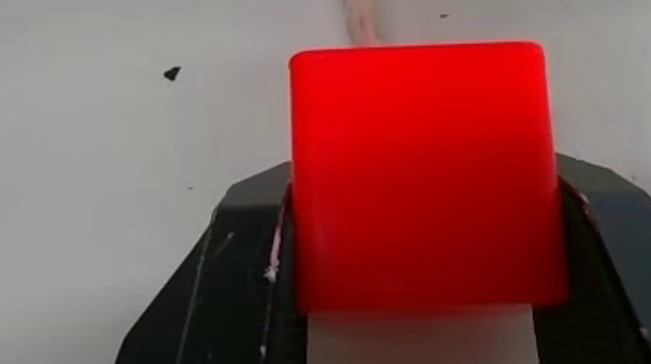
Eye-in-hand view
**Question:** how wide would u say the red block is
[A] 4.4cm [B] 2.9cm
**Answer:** [B]

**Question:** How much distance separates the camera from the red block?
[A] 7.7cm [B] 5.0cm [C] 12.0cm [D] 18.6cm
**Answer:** [A]

